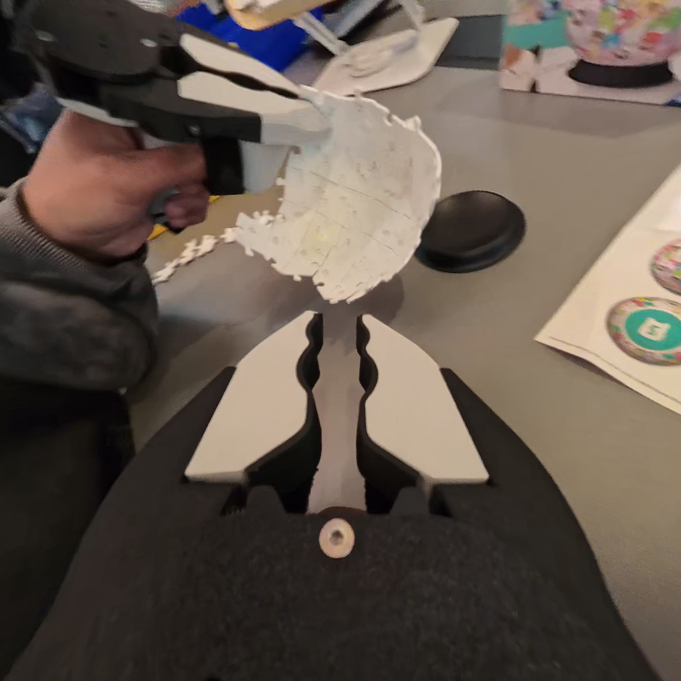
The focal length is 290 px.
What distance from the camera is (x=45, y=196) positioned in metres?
0.174

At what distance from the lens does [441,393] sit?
84mm

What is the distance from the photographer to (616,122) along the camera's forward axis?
0.818 feet

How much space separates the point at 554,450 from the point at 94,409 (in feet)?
1.251

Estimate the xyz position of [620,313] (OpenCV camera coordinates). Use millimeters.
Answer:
(175, -17, 179)

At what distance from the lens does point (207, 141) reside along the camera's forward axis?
16.2 cm

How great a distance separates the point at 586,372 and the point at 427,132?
1.050 ft

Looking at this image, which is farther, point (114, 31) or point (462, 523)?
point (114, 31)

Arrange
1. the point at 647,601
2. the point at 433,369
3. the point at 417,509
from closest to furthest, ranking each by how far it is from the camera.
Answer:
the point at 417,509 < the point at 433,369 < the point at 647,601

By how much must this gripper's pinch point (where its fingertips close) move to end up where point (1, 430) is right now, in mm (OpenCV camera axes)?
(-257, 79, 74)

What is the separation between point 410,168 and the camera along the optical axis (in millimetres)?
187

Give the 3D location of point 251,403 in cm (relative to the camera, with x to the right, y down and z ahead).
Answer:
(-2.5, 1.8, 7.9)

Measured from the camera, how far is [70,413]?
0.262 meters

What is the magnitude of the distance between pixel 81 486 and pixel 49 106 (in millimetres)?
2027

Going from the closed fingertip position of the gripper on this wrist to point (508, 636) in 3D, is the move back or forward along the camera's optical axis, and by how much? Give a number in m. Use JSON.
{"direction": "back", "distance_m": 0.103}

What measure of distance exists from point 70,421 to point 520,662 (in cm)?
35.0

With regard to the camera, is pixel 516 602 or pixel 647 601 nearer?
pixel 516 602

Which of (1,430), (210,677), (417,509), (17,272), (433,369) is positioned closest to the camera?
(210,677)

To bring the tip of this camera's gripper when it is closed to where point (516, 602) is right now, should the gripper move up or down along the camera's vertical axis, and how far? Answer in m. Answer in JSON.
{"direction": "down", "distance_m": 0.049}

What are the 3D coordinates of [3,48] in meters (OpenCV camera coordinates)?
(-0.147, -0.127, 0.124)

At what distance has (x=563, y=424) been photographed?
0.165 metres

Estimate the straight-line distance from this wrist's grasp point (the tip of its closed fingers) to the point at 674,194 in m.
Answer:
0.260

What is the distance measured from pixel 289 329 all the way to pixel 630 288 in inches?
8.66

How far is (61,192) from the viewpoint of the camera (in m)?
0.171

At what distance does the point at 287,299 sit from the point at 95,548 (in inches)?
10.12

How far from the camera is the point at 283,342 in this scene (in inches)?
4.11

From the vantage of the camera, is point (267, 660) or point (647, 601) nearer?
point (267, 660)
